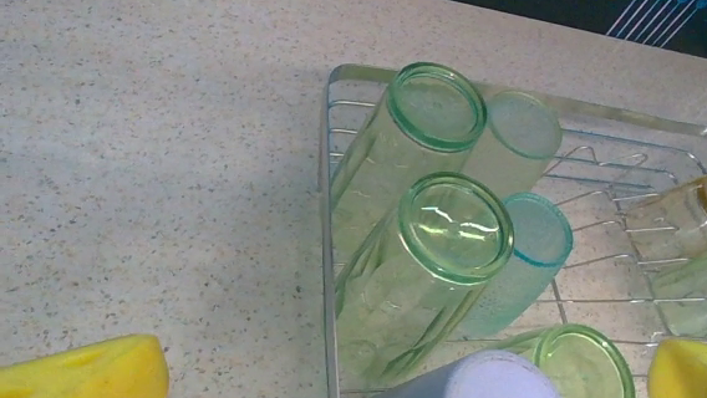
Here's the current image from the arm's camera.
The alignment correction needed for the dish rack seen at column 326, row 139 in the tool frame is 2.1 inches to the left and 1.8 inches down.
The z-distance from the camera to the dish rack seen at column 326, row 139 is 12.6 inches.
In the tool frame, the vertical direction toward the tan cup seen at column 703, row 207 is down.
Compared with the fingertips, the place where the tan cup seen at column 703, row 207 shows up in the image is higher.
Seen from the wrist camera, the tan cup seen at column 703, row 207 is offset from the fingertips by 10.0 inches to the right.
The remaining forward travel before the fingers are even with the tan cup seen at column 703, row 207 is 11.6 inches.
